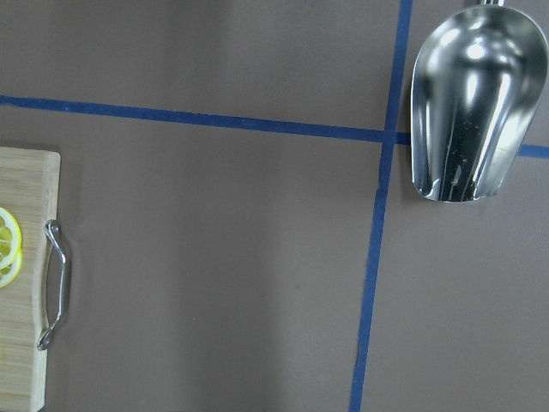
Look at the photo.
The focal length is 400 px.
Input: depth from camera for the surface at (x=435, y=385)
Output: 34.6 centimeters
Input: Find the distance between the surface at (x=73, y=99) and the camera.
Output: 35.8 centimeters
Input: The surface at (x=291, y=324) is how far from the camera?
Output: 35.3 centimeters
